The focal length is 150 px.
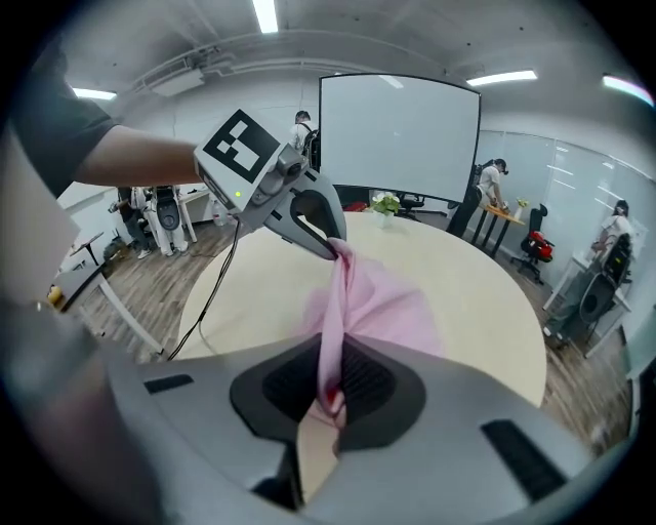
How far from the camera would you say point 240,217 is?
15.1 cm

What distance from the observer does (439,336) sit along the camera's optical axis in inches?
8.39

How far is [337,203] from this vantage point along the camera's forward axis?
7.93 inches

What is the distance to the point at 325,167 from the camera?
1.142 metres

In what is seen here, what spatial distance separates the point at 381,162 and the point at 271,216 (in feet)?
3.803

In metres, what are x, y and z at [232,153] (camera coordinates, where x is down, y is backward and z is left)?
(-0.090, -0.103, 0.087)

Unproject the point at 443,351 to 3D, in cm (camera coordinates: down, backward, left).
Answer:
(14.6, -19.0, -17.3)

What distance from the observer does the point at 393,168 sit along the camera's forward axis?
101.4cm

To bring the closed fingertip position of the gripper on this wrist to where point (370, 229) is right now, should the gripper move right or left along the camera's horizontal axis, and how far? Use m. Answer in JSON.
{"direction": "right", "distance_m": 0.164}

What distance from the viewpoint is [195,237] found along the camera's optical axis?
2.129 meters

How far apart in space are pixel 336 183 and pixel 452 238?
94.4 cm

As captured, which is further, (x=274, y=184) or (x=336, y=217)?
(x=336, y=217)

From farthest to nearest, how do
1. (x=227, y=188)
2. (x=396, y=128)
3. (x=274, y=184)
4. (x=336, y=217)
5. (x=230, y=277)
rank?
(x=396, y=128), (x=230, y=277), (x=336, y=217), (x=274, y=184), (x=227, y=188)

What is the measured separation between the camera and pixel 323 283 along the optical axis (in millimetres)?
339

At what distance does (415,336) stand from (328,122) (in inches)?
53.89

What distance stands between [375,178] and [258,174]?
1.172 meters

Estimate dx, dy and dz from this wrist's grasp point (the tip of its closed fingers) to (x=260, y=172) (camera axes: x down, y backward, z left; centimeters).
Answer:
(-13.3, -1.9, 6.1)

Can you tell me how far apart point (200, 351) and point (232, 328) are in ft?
0.224

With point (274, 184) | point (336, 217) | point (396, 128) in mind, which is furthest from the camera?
point (396, 128)

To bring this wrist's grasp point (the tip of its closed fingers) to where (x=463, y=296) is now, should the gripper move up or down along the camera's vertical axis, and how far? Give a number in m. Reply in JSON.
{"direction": "down", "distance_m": 0.039}

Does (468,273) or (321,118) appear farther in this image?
(321,118)

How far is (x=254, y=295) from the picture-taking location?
0.304 meters

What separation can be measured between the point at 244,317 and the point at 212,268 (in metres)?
0.237

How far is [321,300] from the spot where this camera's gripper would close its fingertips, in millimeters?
192

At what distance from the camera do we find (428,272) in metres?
0.385

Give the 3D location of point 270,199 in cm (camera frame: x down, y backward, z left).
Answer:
(-6.6, -16.0, 7.1)

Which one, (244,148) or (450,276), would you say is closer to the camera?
(244,148)
